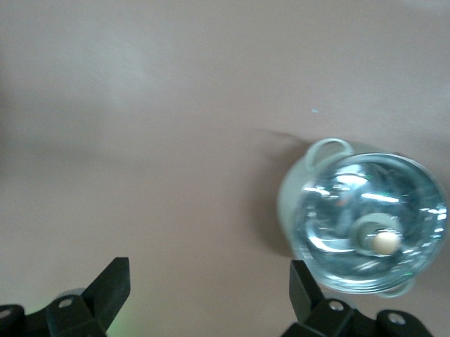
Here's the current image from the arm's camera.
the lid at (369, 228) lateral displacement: right: 0.214 m
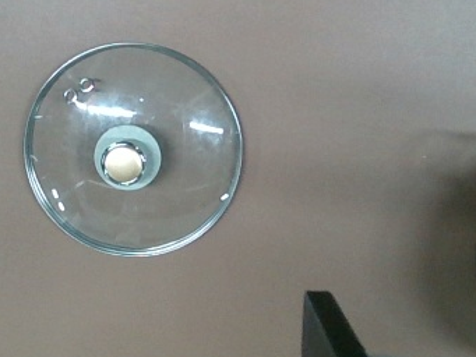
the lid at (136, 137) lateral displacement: left: 0.034 m
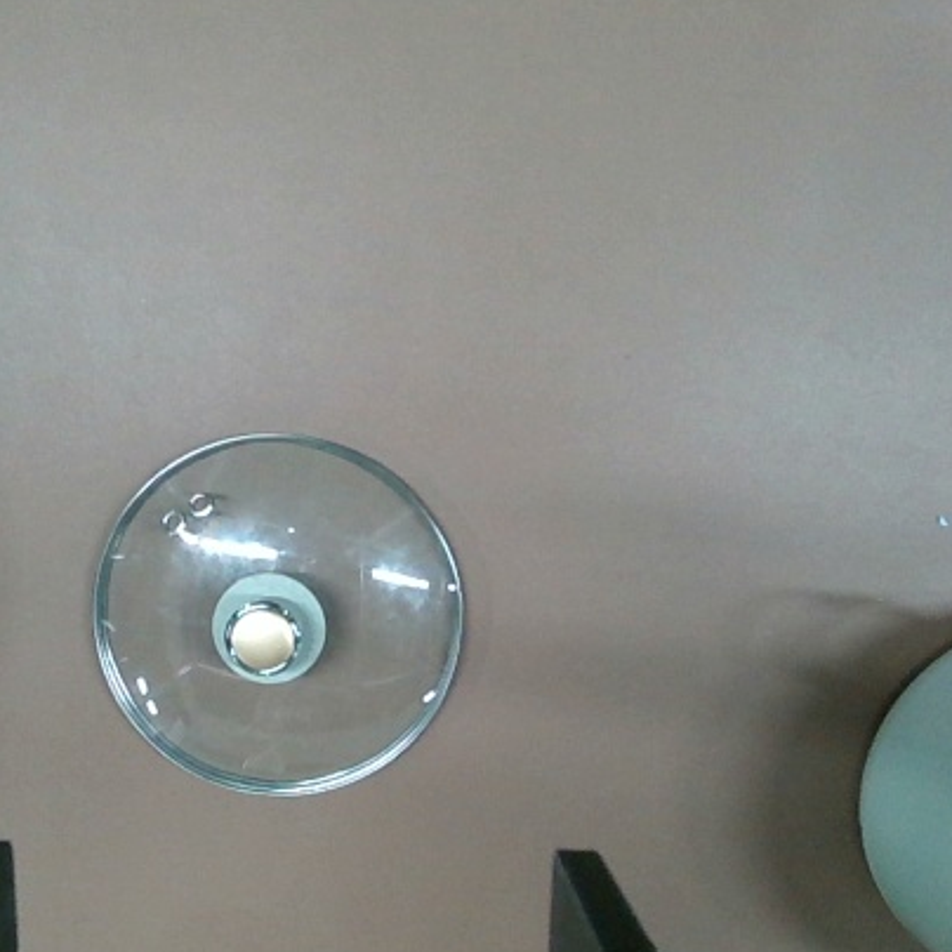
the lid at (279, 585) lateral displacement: left: 0.029 m
